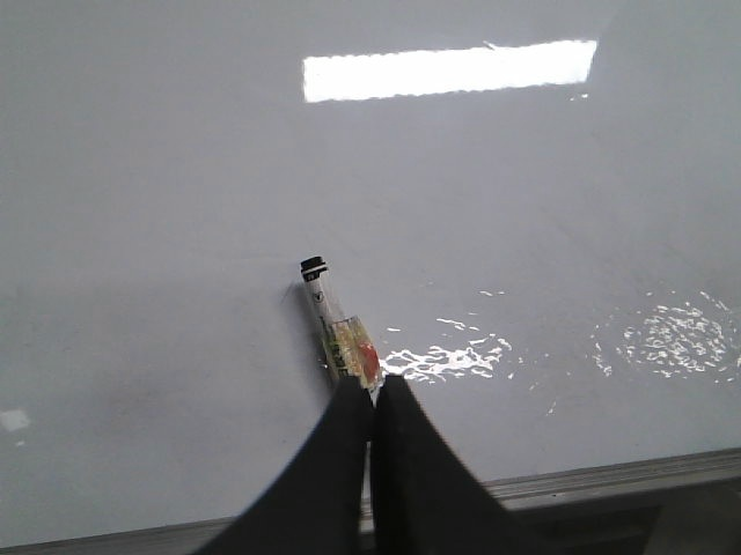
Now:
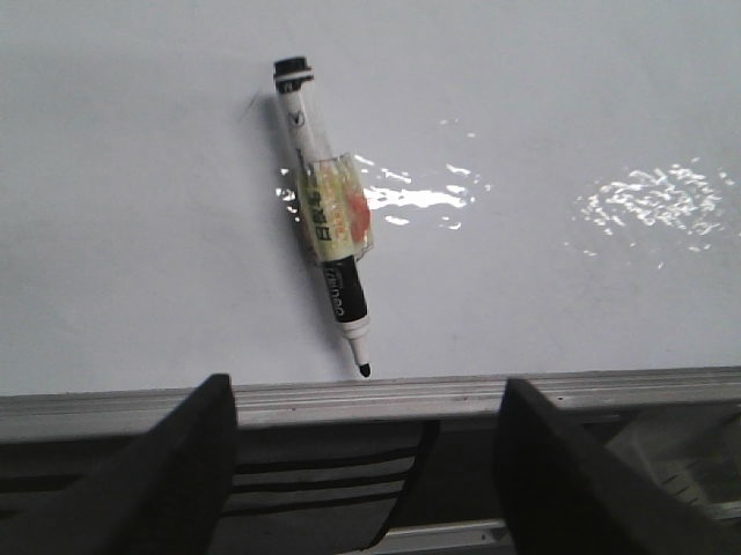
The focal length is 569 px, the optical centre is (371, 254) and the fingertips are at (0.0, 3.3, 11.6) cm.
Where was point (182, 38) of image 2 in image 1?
[240, 255]
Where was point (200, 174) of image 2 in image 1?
[256, 344]
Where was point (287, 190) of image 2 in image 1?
[317, 346]
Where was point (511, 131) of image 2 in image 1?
[473, 285]
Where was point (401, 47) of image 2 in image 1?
[385, 241]
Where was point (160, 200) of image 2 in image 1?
[230, 366]
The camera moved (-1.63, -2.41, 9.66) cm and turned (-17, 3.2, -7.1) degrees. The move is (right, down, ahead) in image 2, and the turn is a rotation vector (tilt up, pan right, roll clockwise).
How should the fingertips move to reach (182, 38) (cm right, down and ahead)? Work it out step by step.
Same point in image 1: (240, 255)
Lens distortion: small
With the camera's turn undone = (240, 255) rotated by (17, -3.2, 7.1) degrees = (210, 60)
Parallax in x = 210 - 182 = 28 px
Pixels from centre = 210 - 371 = -161 px
Depth = (focal length * move right - pixels from centre * move ahead) / parallax = (569 * (-1.63) - (-161) * 9.66) / 28 = (-927.47 - (-1555.26)) / 28 = 627.79 / 28 = 22.4 cm
Right of the camera = (x - centre x) * depth / focal length = (182 - 371) * 22.4 / 569 = -7.4 cm
Down from the camera = (y - centre y) * depth / focal length = (38 - 254) * 22.4 / 569 = -8.5 cm
From the fingertips = (right, down, depth) - fingertips = (-7.4, -8.5, 22.4) - (0.0, 3.3, 11.6) = (-7.4, -11.8, 10.8) cm
Would the fingertips close on that exact spot? no
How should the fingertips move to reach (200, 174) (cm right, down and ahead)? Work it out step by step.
Same point in image 1: (256, 344)
Lens distortion: small
With the camera's turn undone = (256, 344) rotated by (17, -3.2, 7.1) degrees = (222, 157)
Parallax in x = 222 - 200 = 22 px
Pixels from centre = 222 - 371 = -149 px
Depth = (focal length * move right - pixels from centre * move ahead) / parallax = (569 * (-1.63) - (-149) * 9.66) / 22 = (-927.47 - (-1439.34)) / 22 = 511.87 / 22 = 23.3 cm
Right of the camera = (x - centre x) * depth / focal length = (200 - 371) * 23.3 / 569 = -7.0 cm
Down from the camera = (y - centre y) * depth / focal length = (174 - 254) * 23.3 / 569 = -3.3 cm
From the fingertips = (right, down, depth) - fingertips = (-7.0, -3.3, 23.3) - (0.0, 3.3, 11.6) = (-7.0, -6.6, 11.7) cm
Would the fingertips close on that exact spot? no
